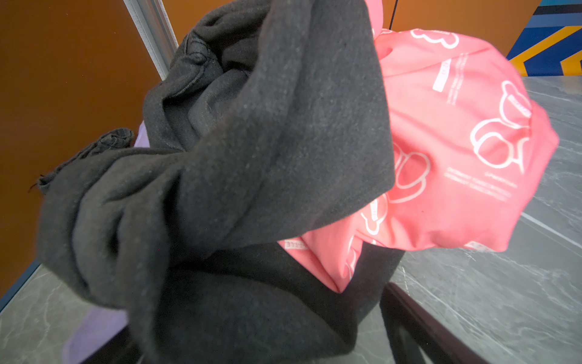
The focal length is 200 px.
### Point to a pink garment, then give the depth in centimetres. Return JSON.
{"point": [456, 142], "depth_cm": 10.5}

